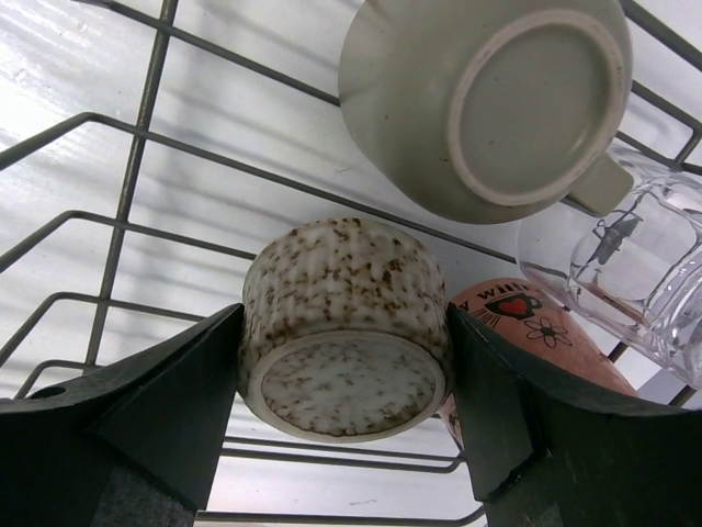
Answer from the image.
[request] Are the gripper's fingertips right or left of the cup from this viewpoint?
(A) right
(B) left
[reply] (B) left
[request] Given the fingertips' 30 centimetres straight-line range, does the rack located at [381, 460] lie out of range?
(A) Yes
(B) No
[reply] (B) No
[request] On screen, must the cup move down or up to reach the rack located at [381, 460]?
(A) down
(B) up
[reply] (A) down
